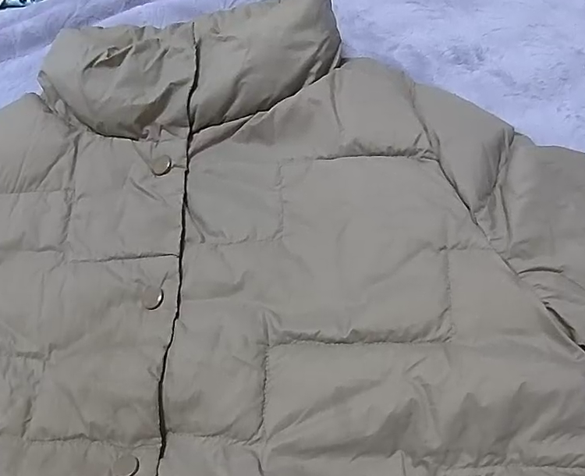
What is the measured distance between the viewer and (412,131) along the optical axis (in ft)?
0.997

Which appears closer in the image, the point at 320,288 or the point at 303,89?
the point at 320,288

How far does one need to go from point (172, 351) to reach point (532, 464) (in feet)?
0.670

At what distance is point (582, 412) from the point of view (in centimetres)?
21.7

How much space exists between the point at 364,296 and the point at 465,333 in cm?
5.7

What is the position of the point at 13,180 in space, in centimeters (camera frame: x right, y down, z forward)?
(-20.3, -5.4, 31.9)

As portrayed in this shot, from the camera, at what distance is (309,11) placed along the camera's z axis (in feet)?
1.044

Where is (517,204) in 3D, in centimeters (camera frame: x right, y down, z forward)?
(13.6, -2.7, 27.5)

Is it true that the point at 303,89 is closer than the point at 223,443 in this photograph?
No

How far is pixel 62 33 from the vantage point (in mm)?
367

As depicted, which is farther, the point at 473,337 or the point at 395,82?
the point at 395,82

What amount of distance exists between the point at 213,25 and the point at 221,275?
196 mm

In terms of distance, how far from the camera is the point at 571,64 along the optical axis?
0.379m

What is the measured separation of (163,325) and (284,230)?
88mm

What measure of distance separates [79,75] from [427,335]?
0.298 m

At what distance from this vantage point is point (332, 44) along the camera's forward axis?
0.331m

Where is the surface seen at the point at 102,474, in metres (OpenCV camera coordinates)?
(-0.100, 0.120, 0.217)

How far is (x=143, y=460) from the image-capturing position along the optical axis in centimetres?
22.4

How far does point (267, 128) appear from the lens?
0.323 metres

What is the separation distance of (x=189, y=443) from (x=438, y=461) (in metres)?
0.129

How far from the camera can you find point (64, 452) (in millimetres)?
225
